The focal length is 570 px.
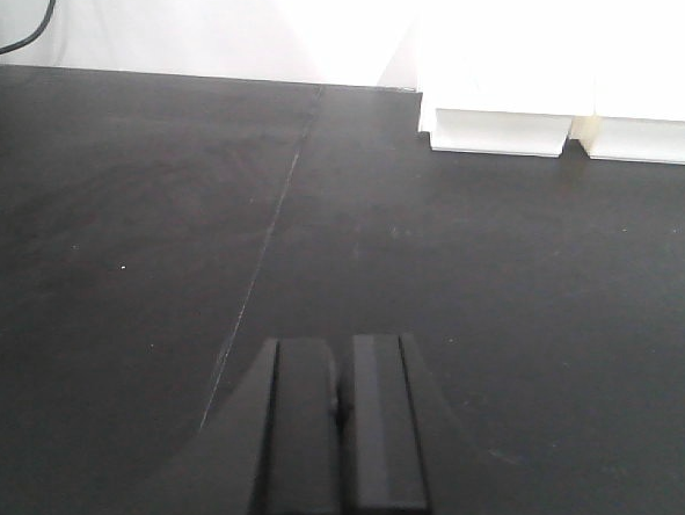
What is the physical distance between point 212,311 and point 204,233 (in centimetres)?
9.6

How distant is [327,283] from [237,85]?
0.449m

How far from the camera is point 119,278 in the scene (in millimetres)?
394

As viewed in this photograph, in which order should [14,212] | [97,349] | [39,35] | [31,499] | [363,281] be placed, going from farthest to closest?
[39,35], [14,212], [363,281], [97,349], [31,499]

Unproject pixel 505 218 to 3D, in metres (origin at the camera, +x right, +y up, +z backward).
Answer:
(0.136, 0.033, -0.479)

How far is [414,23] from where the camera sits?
0.720 metres

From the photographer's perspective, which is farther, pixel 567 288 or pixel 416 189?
pixel 416 189

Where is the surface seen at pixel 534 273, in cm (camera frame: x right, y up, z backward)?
(13.9, -1.1, -41.7)

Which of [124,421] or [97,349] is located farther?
[97,349]

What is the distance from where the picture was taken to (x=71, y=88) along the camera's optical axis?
0.709 meters

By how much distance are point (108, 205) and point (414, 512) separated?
45.5cm

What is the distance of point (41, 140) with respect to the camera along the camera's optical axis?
0.579 m

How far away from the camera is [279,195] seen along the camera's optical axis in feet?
1.640

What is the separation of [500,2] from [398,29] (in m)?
0.126

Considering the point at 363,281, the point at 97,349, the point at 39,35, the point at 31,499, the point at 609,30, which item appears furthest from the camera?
the point at 39,35

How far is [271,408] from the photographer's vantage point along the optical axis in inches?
3.57

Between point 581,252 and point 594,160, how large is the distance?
0.183 meters

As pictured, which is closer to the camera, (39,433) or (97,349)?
(39,433)

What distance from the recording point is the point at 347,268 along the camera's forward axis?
0.412 meters

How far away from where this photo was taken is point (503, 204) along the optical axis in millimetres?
499

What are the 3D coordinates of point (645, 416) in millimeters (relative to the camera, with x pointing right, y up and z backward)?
(161, -85, -312)

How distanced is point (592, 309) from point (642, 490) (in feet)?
0.446

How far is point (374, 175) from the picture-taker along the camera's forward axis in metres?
0.538
